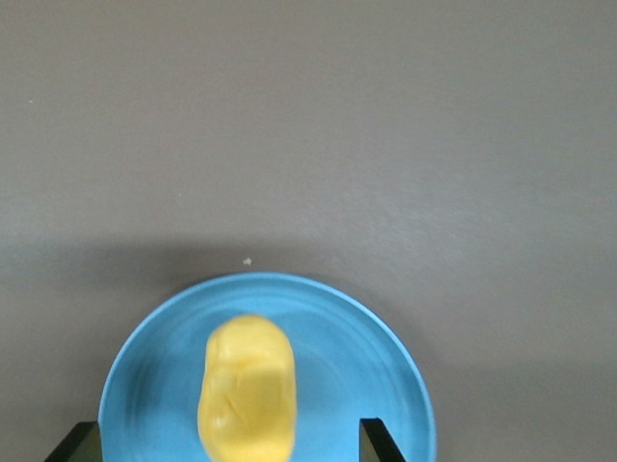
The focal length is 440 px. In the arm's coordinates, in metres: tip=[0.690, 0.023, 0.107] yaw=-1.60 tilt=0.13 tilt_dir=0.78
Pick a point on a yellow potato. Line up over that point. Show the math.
Yellow potato: at (248, 401)
Spot straight below the gripper: (248, 383)
Error right in the picture ≈ -0.001 m
Error up in the picture ≈ -0.010 m
Picture right, in the arm's axes = (cos(yaw), sin(yaw)) = (cos(-1.60), sin(-1.60)) = (-0.029, -1.000)
Picture up, in the arm's axes = (-sin(yaw), cos(yaw)) = (1.000, -0.029)
Move = error right × picture right + error up × picture up = -0.001 × (-0.029, -1.000) + (-0.010) × (1.000, -0.029) = (-0.010, 0.001) m
New position = tip + move = (0.690, 0.023) + (-0.010, 0.001) = (0.680, 0.024) m
Distance to move = √((-0.010)² + 0.001²) = 0.010 m
Lined up before moving (within 0.02 m)? 0.010 < 0.02, so yes
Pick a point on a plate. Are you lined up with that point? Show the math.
Plate: at (356, 370)
Spot straight below the gripper: (248, 383)
Error right in the picture ≈ 0.060 m
Error up in the picture ≈ -0.005 m (measured parallel to the ground, though from here the point appears above the landing spot)
Picture right, in the arm's axes = (cos(yaw), sin(yaw)) = (cos(-1.60), sin(-1.60)) = (-0.029, -1.000)
Picture up, in the arm's axes = (-sin(yaw), cos(yaw)) = (1.000, -0.029)
Move = error right × picture right + error up × picture up = 0.060 × (-0.029, -1.000) + (-0.005) × (1.000, -0.029) = (-0.007, -0.060) m
New position = tip + move = (0.690, 0.023) + (-0.007, -0.060) = (0.683, -0.037) m
Distance to move = √((-0.007)² + (-0.060)²) = 0.060 m
Lined up (within 0.02 m)? 0.060 ≥ 0.02, so no
